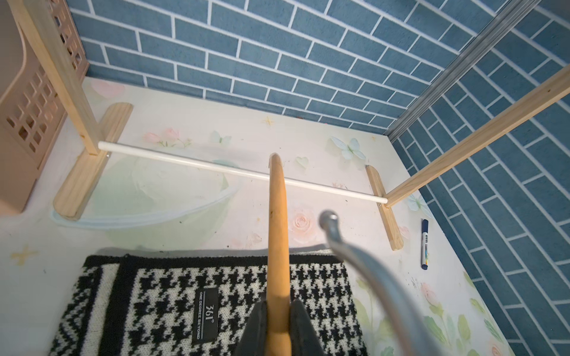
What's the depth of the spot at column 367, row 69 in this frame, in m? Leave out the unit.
0.535
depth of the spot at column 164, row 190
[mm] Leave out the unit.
326
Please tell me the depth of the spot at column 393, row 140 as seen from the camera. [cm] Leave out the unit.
70.7
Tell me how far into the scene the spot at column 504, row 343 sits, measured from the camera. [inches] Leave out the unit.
16.9
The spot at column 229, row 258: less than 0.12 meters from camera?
No
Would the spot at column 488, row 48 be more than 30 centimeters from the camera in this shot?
Yes
